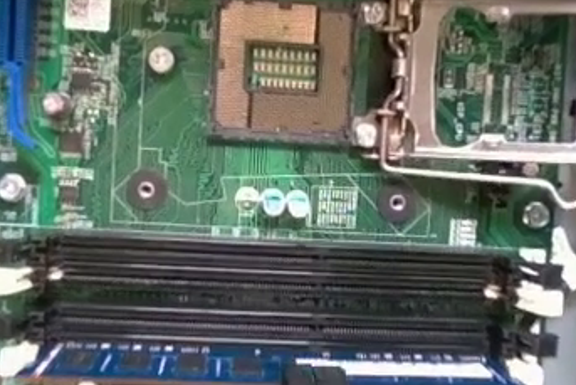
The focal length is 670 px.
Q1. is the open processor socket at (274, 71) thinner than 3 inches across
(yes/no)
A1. yes

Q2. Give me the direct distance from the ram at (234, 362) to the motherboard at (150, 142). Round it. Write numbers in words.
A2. three inches

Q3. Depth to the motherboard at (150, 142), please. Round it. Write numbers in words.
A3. eight inches

